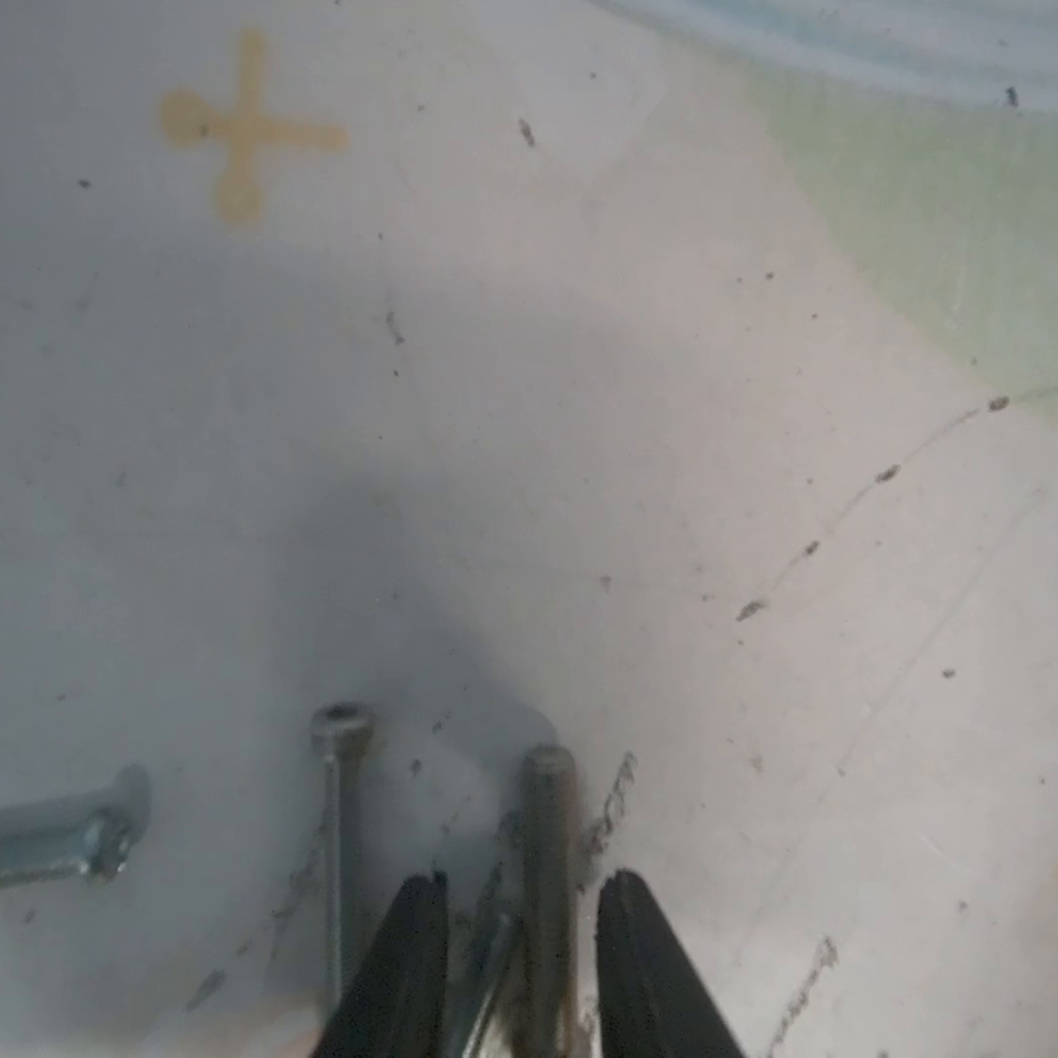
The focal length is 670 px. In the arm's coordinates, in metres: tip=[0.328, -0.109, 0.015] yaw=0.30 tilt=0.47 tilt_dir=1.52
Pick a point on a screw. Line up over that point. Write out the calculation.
Screw: pixel (547, 848)
Going straight down, the gripper lands at: (517, 870)
Offset right in the image ~ 0.004 m
Offset up in the image ~ 0.003 m
Image right, in the arm's axes = (cos(yaw), sin(yaw)) = (cos(0.30), sin(0.30)) = (0.955, 0.296)
Image up, in the arm's axes = (-sin(yaw), cos(yaw)) = (-0.296, 0.955)
Move = offset right * image right + offset up * image up = 0.004 * (0.955, 0.296) + 0.003 * (-0.296, 0.955) = (0.003, 0.004) m
New position = tip + move = (0.328, -0.109) + (0.003, 0.004) = (0.331, -0.105) m
Distance to move = sqrt(0.003**2 + 0.004**2) = 0.005 m
Lined up before the move (within 0.02 m)? 0.005 < 0.02, so yes
